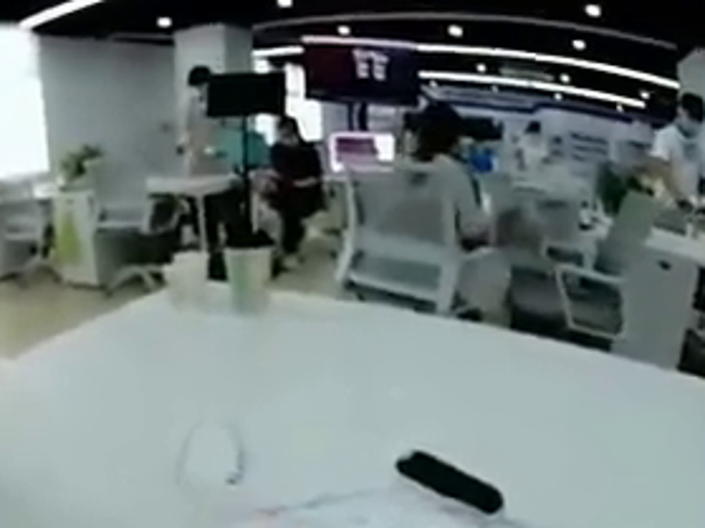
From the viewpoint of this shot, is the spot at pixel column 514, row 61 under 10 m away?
yes

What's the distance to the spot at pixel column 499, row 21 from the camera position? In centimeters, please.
approx. 532.6 cm

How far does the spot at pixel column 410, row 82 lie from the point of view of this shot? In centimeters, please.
approx. 272.1 cm

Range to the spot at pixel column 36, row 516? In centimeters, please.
approx. 37.8 cm

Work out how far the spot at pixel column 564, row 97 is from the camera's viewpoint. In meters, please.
approx. 5.436 m

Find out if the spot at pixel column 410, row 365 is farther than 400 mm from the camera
yes

